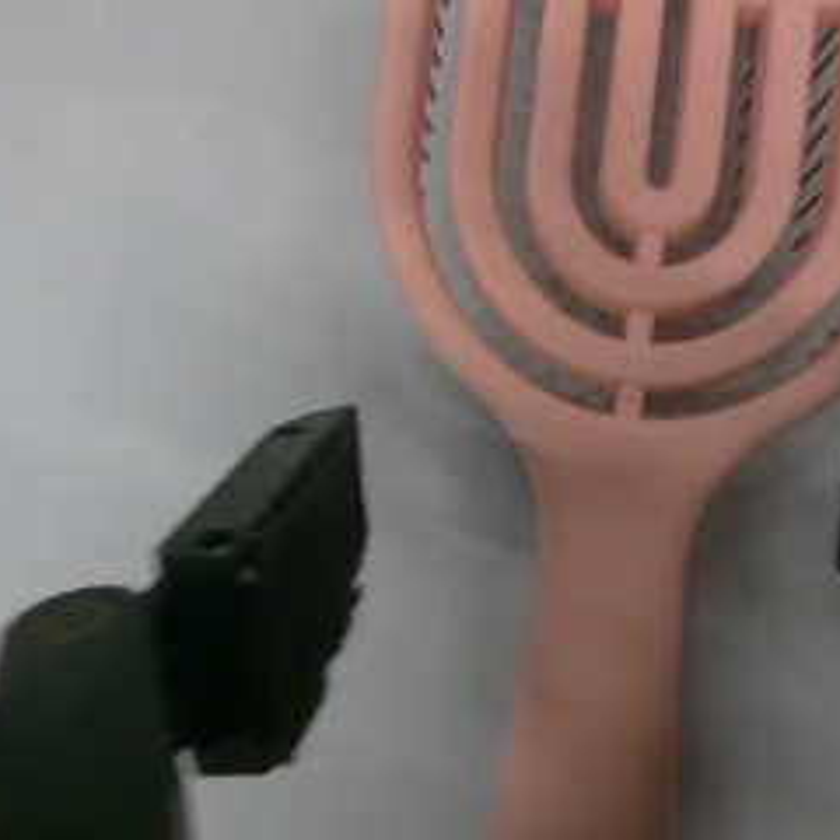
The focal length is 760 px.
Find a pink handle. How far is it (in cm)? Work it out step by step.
Position in the image: (593, 733)
Edges: (527, 653), (677, 666)
Span in pixels = √((677 − 527)² + (666 − 653)²) = 151 px
Physical span ≈ 2.0 cm
Distance = focal length × physical span / span in pixels = 760 × 2.0 / 151 = 10.1 cm
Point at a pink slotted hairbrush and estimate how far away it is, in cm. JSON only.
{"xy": [701, 173], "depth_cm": 9.3}
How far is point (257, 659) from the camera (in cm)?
6.7
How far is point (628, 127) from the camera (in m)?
0.09
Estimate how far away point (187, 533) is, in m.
0.07
